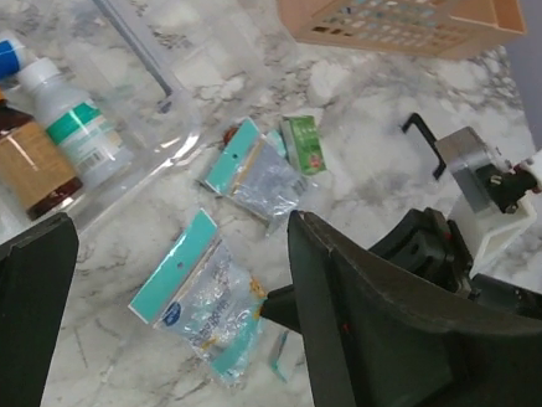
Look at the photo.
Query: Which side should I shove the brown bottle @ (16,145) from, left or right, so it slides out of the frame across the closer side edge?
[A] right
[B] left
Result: A
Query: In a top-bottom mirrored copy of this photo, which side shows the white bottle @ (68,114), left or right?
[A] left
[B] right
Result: A
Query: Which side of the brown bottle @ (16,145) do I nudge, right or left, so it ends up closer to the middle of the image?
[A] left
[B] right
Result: A
